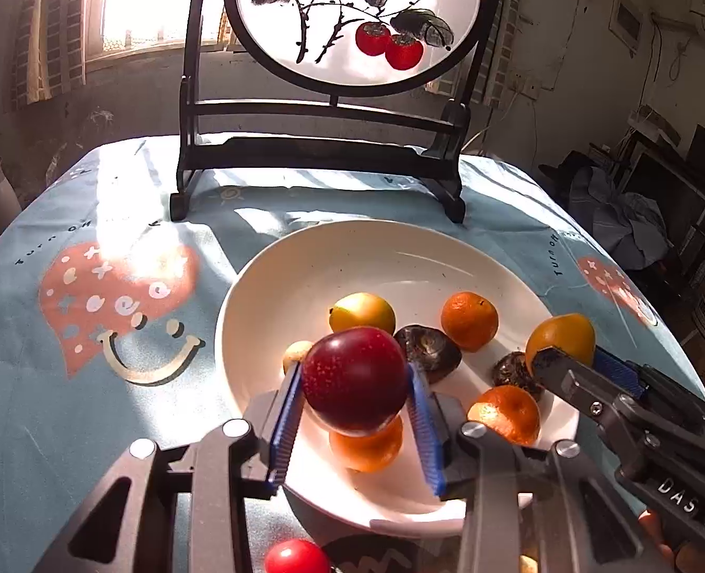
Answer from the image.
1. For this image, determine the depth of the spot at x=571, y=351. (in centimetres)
12.3 centimetres
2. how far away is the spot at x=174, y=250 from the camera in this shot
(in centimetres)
25.4 centimetres
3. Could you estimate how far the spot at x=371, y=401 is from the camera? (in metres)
0.097 metres
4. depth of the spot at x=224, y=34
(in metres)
0.630 metres
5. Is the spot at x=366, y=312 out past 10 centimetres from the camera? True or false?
true
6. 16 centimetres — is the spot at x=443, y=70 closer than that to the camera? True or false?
false
